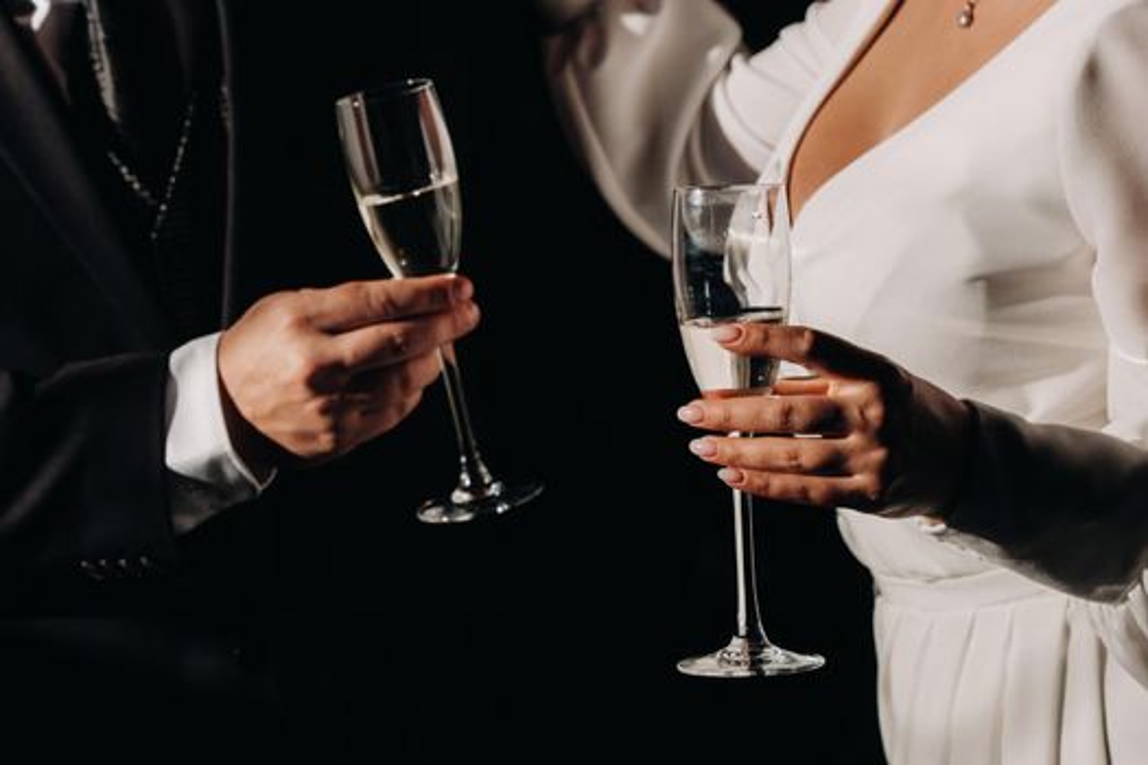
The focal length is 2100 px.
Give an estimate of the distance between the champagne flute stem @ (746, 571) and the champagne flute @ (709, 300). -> About 14.5 cm
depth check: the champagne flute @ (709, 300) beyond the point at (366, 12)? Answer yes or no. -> No
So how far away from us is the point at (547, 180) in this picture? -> About 143.7 cm
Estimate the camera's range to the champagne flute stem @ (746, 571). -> About 100.2 cm
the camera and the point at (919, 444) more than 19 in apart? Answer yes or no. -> Yes
